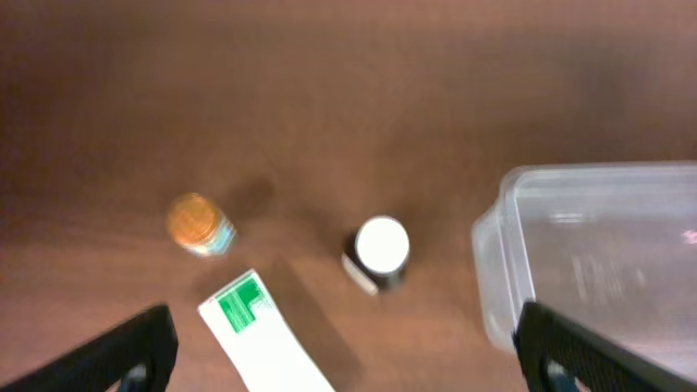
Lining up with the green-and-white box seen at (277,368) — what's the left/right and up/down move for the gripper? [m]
0.053 m left, 0.157 m down
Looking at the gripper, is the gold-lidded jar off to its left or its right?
Left
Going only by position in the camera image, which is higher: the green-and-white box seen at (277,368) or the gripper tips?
The gripper tips
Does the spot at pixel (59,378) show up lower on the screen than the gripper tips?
Yes
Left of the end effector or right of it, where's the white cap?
Right
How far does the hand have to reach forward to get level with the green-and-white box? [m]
0.107 m
